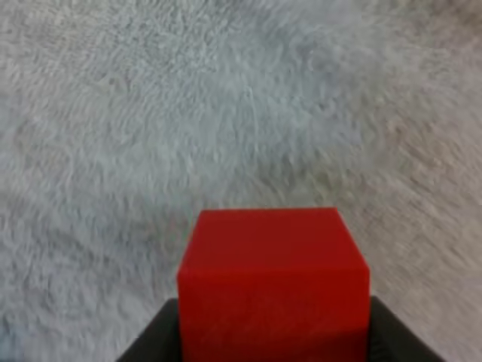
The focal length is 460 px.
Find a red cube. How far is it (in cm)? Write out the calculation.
Pixel: (273, 282)
Opposite edges: (178, 285), (368, 285)
Size in the image = 368 − 178 = 190 px
Actual size ≈ 3.7 cm
Distance = focal length × actual size ÷ size in the image = 460 × 3.7 ÷ 190 = 9.0 cm
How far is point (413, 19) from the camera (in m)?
0.151
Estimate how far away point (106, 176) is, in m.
0.172
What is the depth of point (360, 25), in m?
0.152
